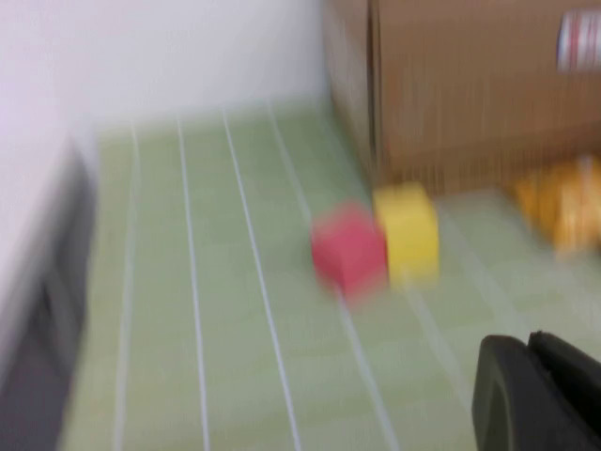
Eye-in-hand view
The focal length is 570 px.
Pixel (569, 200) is 2.9 cm above the tabletop.
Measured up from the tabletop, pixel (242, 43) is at 7.6 cm.
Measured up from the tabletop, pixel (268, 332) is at 0.0 cm.
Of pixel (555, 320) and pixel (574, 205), pixel (555, 320) is lower.
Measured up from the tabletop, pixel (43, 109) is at 3.7 cm.
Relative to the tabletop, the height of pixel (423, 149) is 6.1 cm.
